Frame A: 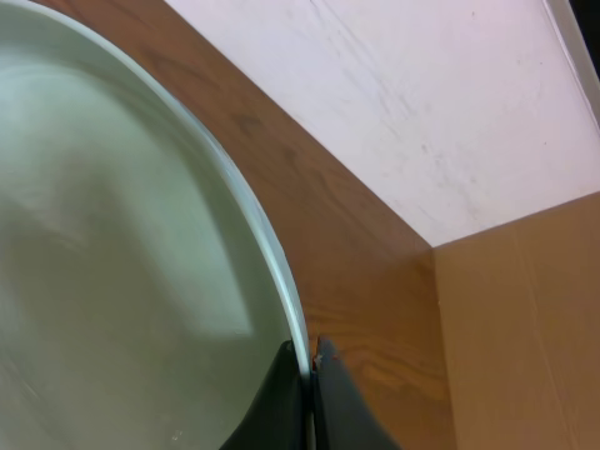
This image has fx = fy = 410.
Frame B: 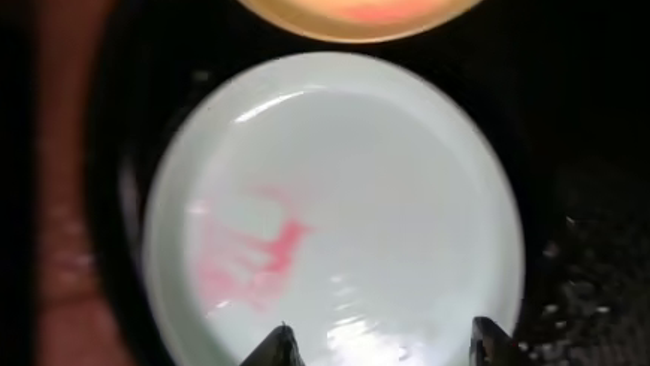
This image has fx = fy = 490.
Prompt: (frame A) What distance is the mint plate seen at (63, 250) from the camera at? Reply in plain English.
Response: Estimated at 12.4 cm.

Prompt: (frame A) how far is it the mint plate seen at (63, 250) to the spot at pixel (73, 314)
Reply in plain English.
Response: About 2.1 cm, straight-line.

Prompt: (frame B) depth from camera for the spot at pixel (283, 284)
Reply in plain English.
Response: Its depth is about 24.9 cm.

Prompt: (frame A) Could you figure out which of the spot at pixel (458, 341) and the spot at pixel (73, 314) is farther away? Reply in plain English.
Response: The farther one is the spot at pixel (458, 341).

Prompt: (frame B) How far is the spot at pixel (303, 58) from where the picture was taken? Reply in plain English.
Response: 23.6 cm from the camera.

